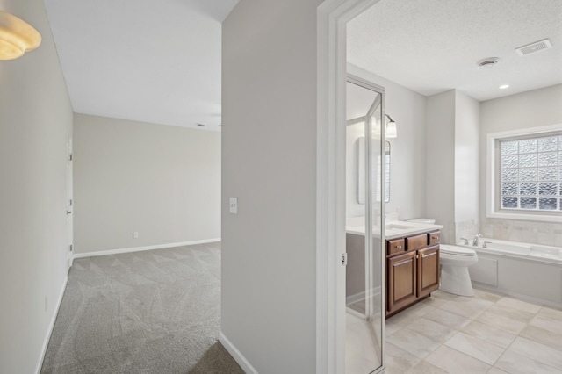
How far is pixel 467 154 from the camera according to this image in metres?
4.31

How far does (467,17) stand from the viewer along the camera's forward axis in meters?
2.45

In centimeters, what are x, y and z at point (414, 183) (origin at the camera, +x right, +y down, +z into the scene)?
(196, -5, 422)

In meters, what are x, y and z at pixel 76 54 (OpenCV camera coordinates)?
(-2.11, -1.37, 2.98)

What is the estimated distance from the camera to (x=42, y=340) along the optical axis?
2.17 meters

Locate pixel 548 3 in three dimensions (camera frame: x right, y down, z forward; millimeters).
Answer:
(2082, -1433, 2242)

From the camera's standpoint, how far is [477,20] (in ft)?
8.14

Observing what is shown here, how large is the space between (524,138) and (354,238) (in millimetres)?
3918

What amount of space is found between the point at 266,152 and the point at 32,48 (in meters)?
1.16

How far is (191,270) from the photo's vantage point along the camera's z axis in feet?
14.6

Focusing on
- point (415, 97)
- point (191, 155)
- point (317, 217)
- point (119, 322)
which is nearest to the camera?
point (317, 217)

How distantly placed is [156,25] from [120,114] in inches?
137

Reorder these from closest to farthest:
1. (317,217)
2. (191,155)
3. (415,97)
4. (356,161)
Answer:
1. (317,217)
2. (356,161)
3. (415,97)
4. (191,155)

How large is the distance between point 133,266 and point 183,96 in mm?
2823

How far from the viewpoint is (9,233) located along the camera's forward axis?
4.65 ft

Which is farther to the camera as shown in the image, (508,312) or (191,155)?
(191,155)

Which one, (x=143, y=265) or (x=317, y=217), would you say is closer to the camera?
(x=317, y=217)

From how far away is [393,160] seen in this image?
3.90 m

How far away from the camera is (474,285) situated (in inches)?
152

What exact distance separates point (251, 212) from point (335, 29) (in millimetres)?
1205

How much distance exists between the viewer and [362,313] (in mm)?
1972

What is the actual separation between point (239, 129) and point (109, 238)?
468 cm

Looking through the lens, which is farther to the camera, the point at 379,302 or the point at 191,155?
the point at 191,155
